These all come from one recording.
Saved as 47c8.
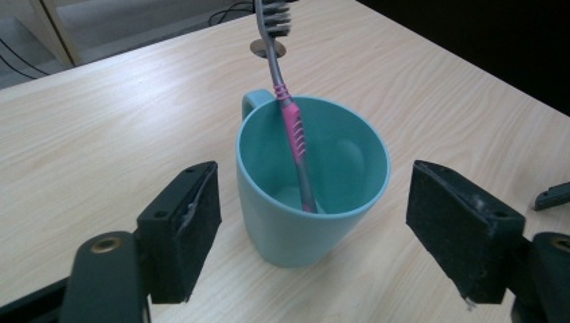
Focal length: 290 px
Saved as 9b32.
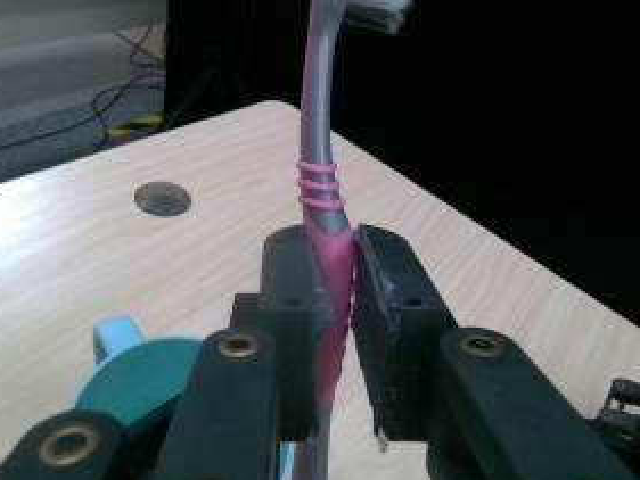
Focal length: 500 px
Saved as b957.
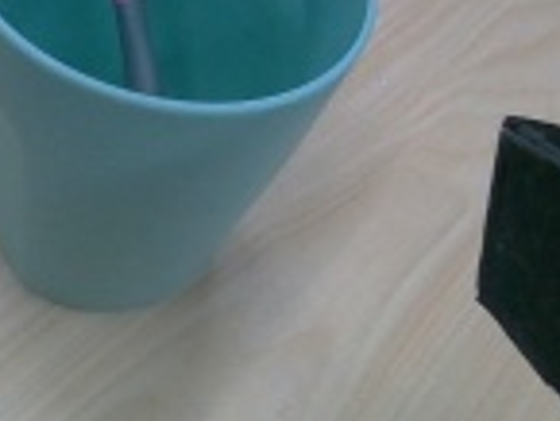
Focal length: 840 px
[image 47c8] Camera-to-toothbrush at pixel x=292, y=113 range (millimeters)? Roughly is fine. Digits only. 177
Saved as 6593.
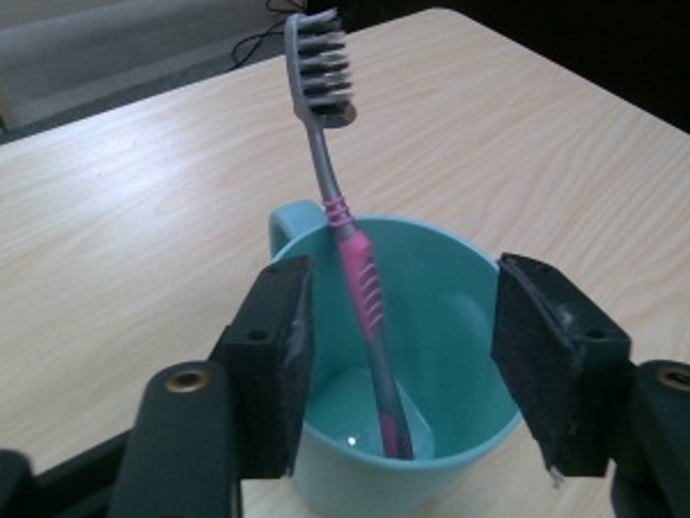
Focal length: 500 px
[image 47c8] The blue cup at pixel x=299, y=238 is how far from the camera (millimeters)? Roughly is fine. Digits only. 162
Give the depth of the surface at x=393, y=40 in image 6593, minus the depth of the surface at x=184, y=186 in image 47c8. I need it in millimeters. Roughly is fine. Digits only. 403
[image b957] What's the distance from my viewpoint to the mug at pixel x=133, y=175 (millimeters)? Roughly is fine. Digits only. 160
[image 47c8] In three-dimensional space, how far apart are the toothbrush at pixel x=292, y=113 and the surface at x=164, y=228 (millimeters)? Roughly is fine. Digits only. 124
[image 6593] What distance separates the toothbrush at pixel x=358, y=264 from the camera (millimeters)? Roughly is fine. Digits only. 165
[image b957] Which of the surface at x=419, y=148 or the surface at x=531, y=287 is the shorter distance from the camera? surface at x=531, y=287
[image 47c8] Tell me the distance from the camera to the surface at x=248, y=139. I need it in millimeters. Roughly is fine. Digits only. 177
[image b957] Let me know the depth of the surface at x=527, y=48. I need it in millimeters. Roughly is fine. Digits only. 343
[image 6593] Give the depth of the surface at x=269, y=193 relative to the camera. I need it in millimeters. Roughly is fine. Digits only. 323
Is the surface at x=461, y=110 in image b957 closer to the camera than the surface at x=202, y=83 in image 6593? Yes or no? yes
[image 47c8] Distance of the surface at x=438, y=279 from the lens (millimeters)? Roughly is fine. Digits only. 232
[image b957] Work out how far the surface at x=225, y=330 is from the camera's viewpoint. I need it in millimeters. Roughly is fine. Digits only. 237
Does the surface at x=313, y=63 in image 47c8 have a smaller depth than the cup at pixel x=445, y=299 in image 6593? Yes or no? no
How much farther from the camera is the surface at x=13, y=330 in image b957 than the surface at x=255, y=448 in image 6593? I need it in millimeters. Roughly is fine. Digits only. 141
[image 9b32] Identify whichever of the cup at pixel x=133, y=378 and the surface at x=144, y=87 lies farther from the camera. surface at x=144, y=87
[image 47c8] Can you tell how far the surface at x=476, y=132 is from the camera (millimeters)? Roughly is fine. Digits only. 350
